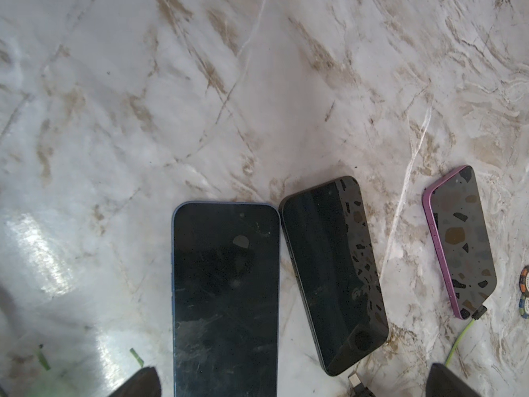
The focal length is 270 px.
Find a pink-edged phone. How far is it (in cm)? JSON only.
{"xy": [451, 197], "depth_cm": 26.2}
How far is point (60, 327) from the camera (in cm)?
14.9
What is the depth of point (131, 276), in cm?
16.2
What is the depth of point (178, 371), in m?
0.170
